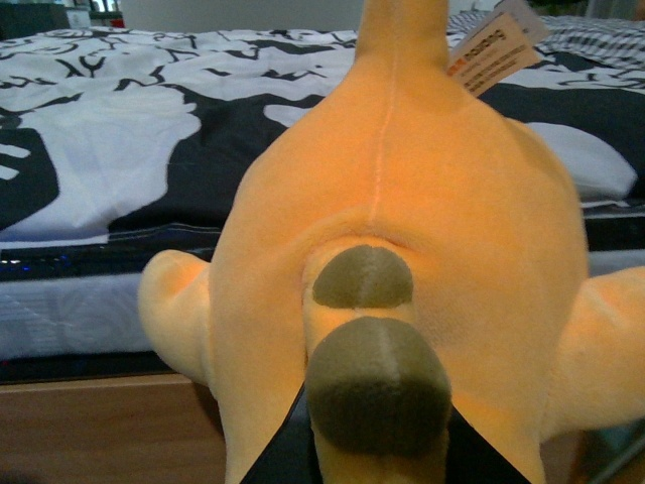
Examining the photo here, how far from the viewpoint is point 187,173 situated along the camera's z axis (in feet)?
0.709

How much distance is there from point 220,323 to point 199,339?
1.6 cm

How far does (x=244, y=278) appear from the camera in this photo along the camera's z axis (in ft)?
0.368

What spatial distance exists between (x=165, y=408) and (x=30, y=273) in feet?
0.349

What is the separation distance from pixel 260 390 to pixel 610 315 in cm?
10.8

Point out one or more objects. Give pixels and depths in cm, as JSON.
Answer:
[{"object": "bed", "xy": [121, 131], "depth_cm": 25.1}, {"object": "orange plush toy", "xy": [403, 202], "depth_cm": 10.3}]

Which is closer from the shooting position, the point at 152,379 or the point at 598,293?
the point at 598,293

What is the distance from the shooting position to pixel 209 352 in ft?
0.395

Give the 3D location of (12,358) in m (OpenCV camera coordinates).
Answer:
(-0.176, 0.064, 0.225)

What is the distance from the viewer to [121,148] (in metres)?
0.235

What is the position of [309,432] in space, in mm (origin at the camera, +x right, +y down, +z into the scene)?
(-2, 29, 63)

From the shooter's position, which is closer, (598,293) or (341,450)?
(341,450)

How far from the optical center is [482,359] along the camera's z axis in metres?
0.096

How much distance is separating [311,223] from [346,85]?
58mm

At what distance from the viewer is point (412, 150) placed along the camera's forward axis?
4.58 inches

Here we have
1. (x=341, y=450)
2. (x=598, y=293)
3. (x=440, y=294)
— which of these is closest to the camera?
(x=341, y=450)

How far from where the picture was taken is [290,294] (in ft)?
0.320

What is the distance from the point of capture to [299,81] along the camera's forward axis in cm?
43.0
